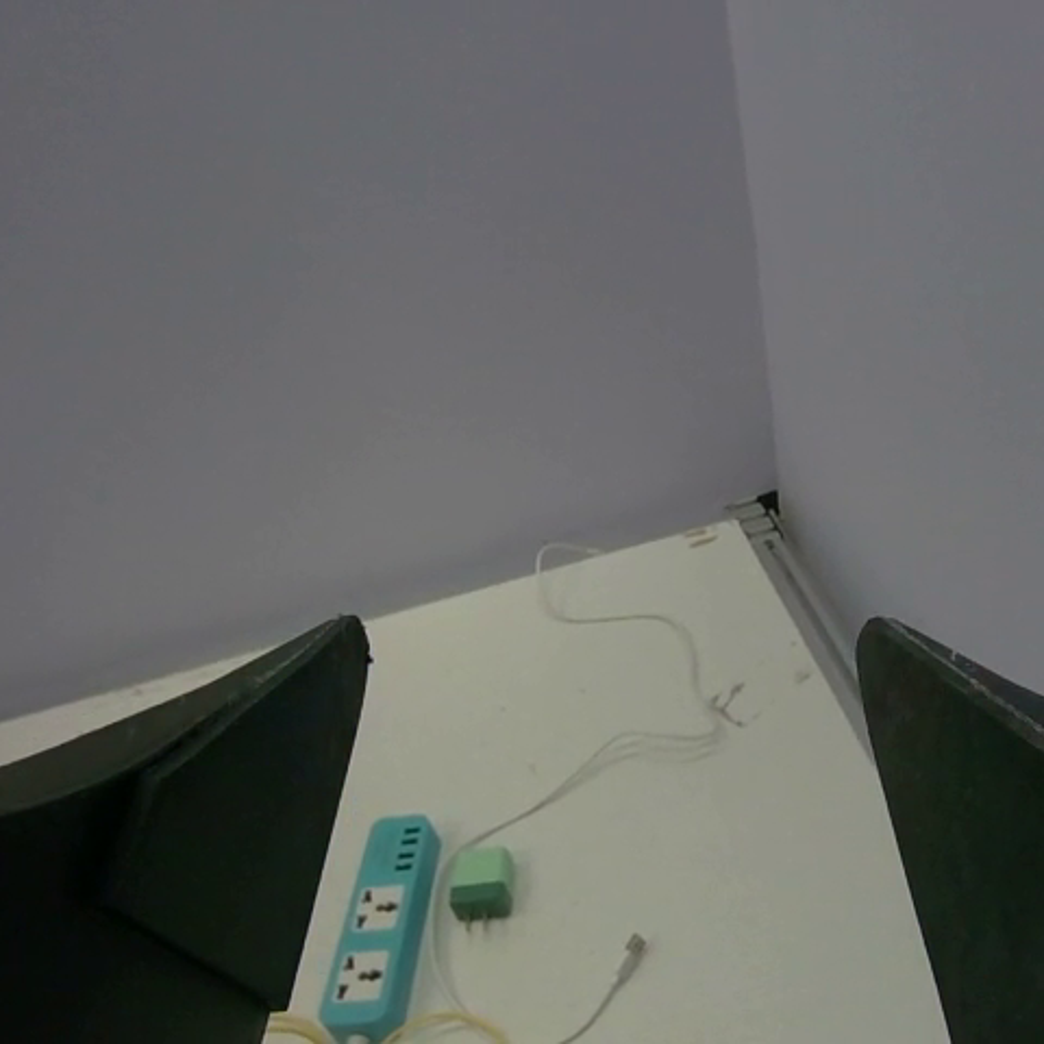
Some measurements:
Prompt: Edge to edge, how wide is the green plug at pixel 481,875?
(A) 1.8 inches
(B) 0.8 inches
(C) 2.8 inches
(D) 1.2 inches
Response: (A) 1.8 inches

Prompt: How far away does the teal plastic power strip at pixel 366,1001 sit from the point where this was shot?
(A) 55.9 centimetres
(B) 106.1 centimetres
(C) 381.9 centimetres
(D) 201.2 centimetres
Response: (A) 55.9 centimetres

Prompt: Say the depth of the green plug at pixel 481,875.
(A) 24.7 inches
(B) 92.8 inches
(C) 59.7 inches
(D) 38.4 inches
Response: (A) 24.7 inches

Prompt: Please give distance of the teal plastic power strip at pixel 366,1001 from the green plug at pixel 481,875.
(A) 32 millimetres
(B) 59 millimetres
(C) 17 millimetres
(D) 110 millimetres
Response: (D) 110 millimetres

